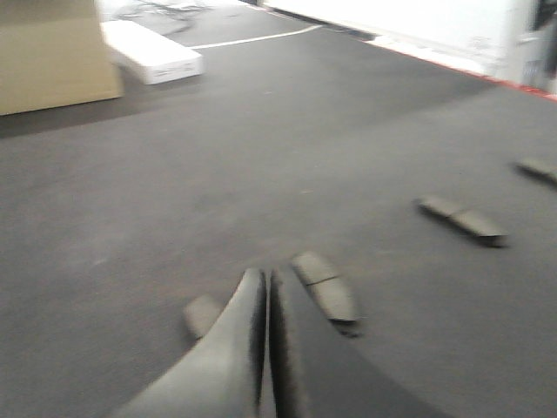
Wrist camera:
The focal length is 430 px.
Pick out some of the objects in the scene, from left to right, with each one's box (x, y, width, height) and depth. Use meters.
1. cardboard box: [0, 0, 121, 115]; 0.853 m
2. white box: [102, 21, 102, 63]; 1.043 m
3. gray stone block: [183, 295, 41, 44]; 0.402 m
4. gray stone block: [291, 252, 49, 33]; 0.448 m
5. gray stone block: [308, 277, 52, 44]; 0.414 m
6. gray stone block: [417, 196, 48, 22]; 0.541 m
7. gray stone block: [450, 210, 57, 36]; 0.508 m
8. gray stone block: [516, 158, 41, 19]; 0.611 m

